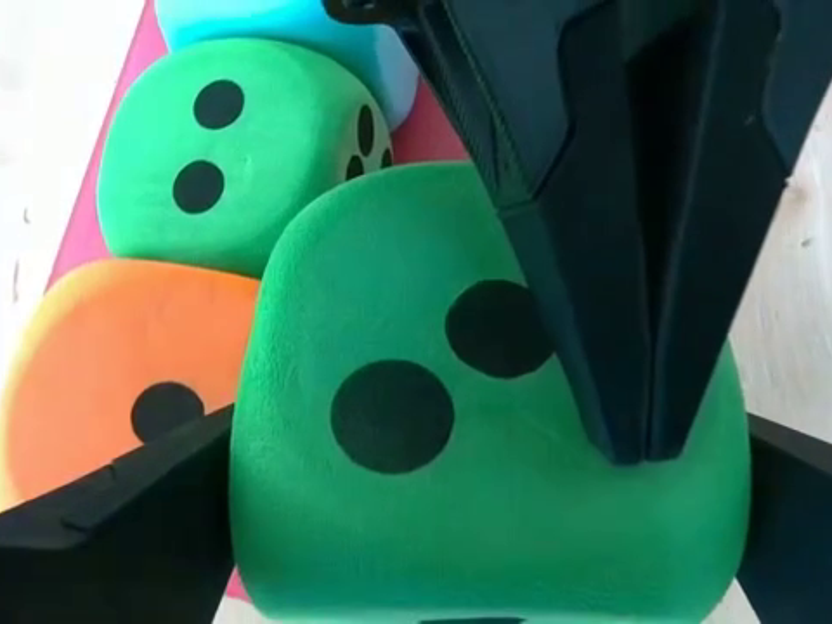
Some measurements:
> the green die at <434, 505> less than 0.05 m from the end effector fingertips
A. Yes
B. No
A.
